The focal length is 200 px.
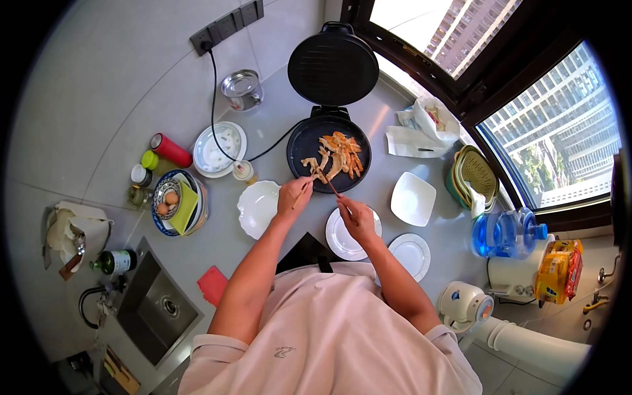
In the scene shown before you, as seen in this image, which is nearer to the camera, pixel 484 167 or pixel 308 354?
pixel 308 354

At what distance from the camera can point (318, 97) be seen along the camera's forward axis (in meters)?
0.63

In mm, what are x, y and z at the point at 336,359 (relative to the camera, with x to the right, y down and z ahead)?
(27, 210, 202)

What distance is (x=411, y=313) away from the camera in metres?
0.37

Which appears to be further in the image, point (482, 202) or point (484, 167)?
point (484, 167)

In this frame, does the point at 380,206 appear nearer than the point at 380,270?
No

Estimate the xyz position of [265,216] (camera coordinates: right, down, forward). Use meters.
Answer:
(-0.162, 0.060, 0.641)

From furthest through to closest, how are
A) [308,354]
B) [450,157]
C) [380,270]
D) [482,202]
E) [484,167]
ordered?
1. [450,157]
2. [484,167]
3. [482,202]
4. [380,270]
5. [308,354]

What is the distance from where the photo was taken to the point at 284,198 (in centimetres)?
51.3

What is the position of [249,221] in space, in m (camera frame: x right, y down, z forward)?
(-0.210, 0.075, 0.615)

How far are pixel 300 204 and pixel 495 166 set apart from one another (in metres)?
0.73

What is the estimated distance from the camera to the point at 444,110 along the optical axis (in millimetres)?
619

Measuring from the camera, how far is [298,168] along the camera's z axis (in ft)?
2.19

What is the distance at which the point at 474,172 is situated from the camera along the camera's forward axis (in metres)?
0.66

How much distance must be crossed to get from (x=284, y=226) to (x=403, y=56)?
2.591ft

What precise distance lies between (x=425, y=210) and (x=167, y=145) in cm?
89.4

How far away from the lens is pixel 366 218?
19.81 inches

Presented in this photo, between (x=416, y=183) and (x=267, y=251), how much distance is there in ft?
1.72

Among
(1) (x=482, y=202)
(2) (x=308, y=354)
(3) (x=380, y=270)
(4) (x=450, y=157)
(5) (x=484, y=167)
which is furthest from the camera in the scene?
(4) (x=450, y=157)

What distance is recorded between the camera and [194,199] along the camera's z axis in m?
0.55

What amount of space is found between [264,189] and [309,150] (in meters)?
0.20

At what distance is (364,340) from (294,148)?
1.961 ft

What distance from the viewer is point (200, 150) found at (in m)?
0.66
